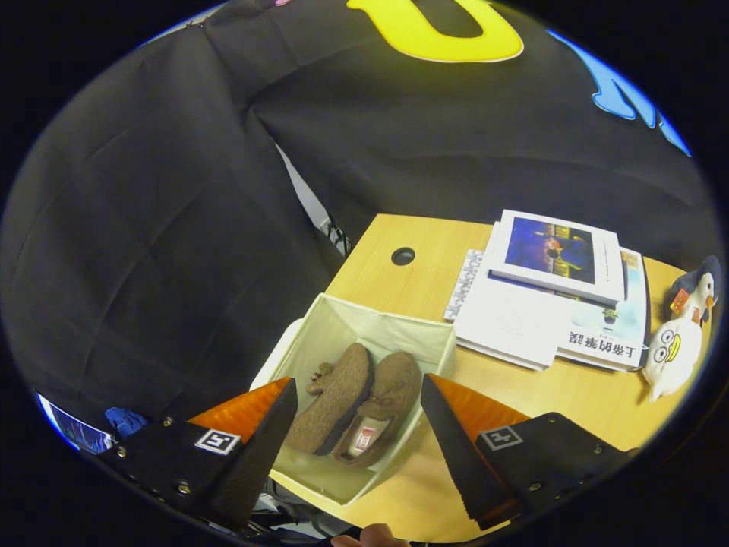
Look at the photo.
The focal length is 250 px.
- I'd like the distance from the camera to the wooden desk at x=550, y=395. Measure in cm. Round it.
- roughly 26 centimetres
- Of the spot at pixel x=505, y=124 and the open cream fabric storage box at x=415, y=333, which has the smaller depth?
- the open cream fabric storage box at x=415, y=333
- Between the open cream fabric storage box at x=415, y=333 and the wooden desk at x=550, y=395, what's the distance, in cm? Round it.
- roughly 27 centimetres
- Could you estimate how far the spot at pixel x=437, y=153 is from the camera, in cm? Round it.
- roughly 51 centimetres
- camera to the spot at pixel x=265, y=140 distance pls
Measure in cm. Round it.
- roughly 67 centimetres
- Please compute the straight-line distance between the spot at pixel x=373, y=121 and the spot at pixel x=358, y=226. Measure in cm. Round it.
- roughly 47 centimetres
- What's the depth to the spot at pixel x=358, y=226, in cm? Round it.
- roughly 91 centimetres
